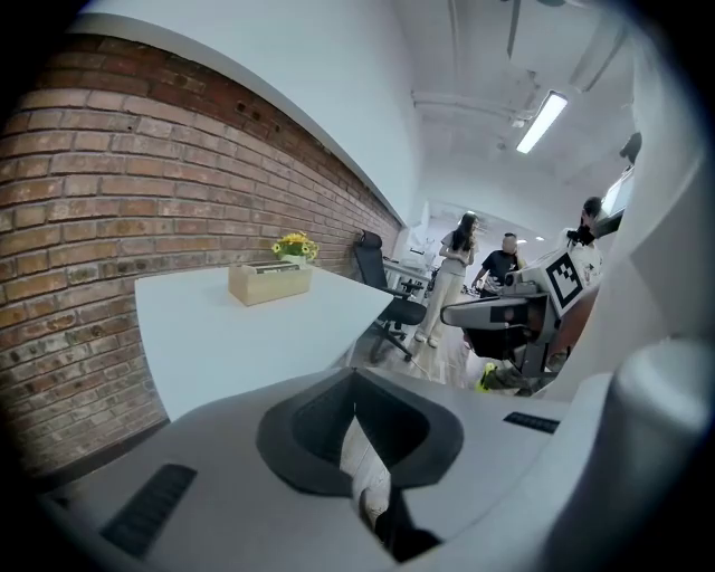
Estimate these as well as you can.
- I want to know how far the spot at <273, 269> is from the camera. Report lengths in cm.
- About 43.4cm.
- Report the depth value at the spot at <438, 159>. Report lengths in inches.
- About 99.1in.
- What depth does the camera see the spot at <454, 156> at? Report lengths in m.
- About 2.376m.
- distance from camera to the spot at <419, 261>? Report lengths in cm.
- About 189.7cm.
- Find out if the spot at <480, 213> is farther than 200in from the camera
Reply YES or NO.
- NO.
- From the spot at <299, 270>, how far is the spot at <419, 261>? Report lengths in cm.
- About 169.5cm.
